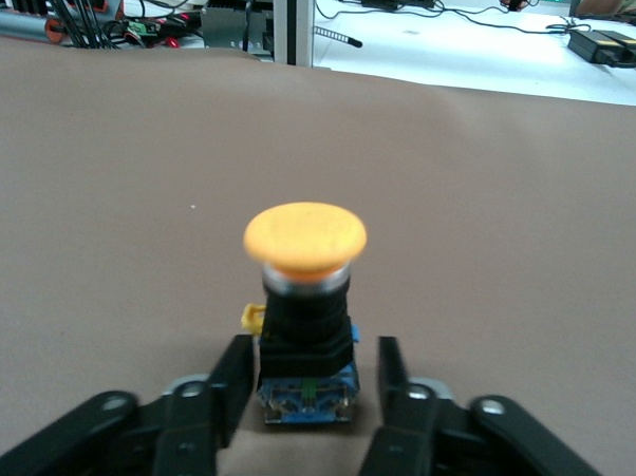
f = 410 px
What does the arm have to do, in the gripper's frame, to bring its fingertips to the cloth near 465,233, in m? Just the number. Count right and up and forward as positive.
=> (+0.089, +0.050, +0.100)
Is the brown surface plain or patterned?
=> Plain, with no pattern.
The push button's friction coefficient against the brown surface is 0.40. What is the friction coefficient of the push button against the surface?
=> The push button's friction coefficient is 0.40.
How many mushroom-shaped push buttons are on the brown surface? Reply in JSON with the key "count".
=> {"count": 1}
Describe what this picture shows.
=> A push button with a yellow-orange mushroom-shaped top stands on a brown surface between two black gripper fingers, with cables and electronic equipment in the background.
